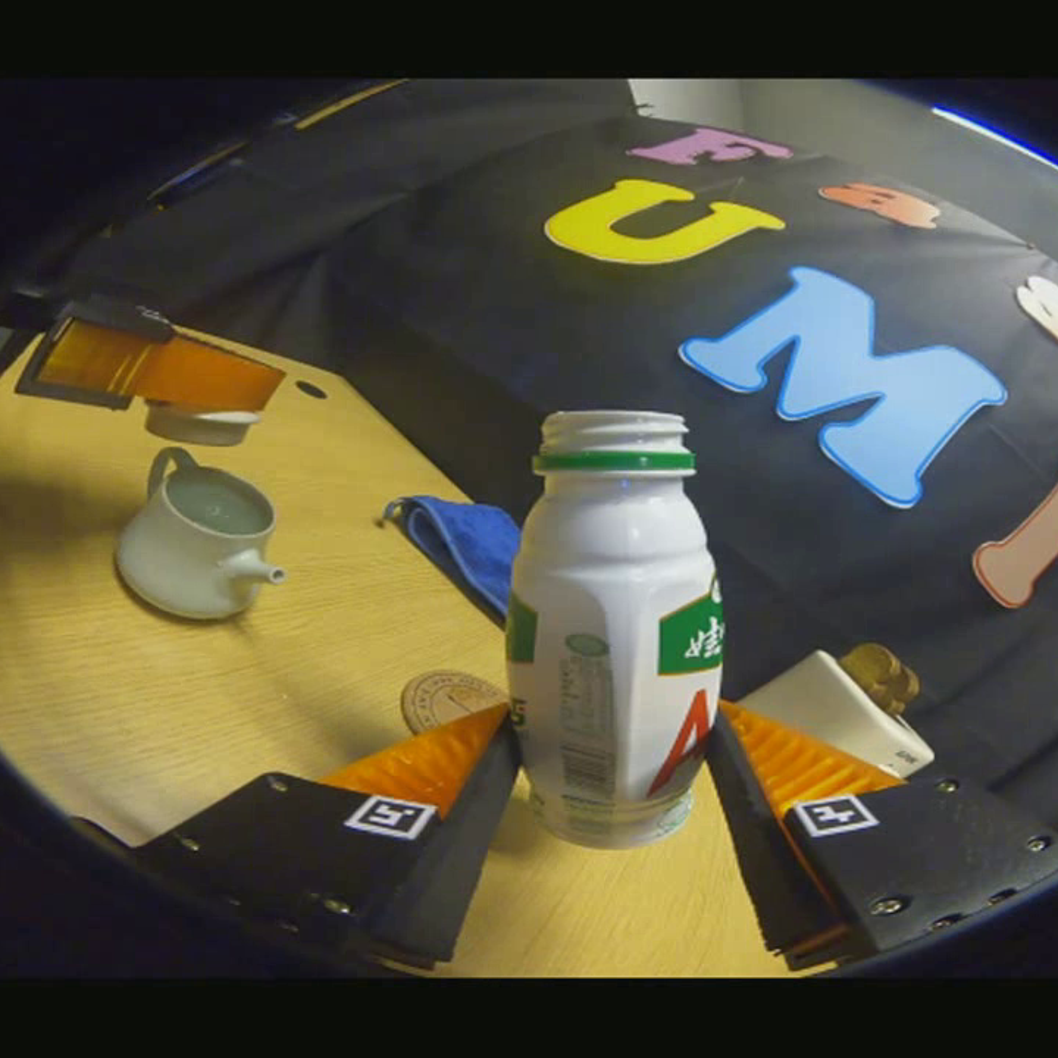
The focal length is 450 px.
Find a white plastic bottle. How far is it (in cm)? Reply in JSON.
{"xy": [617, 614], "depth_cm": 9.9}
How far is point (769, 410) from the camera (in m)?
0.47
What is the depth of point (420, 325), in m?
0.57
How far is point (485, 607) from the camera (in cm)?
38.3
